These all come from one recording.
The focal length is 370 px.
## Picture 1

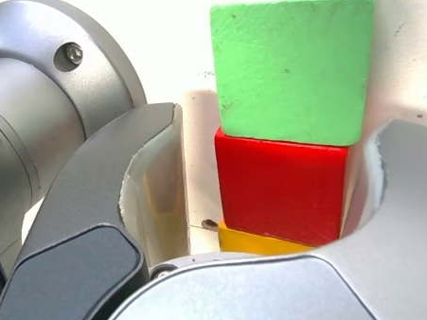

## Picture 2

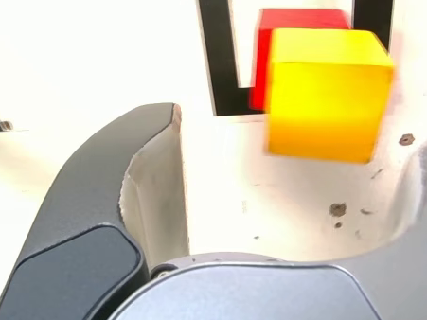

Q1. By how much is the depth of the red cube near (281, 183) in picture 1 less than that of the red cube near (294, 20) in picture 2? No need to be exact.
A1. 6 cm

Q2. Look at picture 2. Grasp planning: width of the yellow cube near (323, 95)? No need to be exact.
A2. Approximately 4 cm

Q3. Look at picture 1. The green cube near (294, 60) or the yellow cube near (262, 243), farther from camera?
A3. The yellow cube

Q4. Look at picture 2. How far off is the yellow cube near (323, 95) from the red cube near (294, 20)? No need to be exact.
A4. Approximately 6 cm

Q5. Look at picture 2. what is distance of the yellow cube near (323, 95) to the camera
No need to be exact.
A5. Approximately 13 cm

